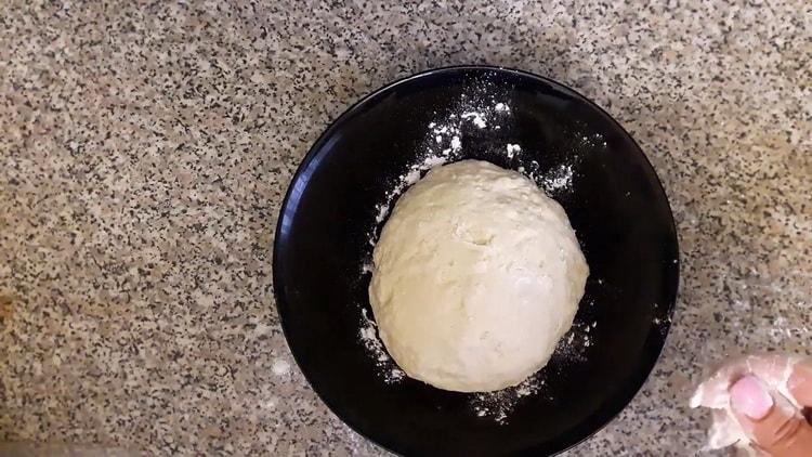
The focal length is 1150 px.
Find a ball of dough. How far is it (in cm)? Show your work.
Location: (475, 277)
Edges: (454, 390), (497, 167)
Span in pixels = sqrt((497 - 454)**2 + (390 - 167)**2) = 227 px
Physical span ~ 11.8 cm
Depth = focal length * physical span / span in pixels = 1150 * 11.8 / 227 = 59.8 cm
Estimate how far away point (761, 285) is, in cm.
67.0
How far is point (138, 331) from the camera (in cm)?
68.1
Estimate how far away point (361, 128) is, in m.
0.624
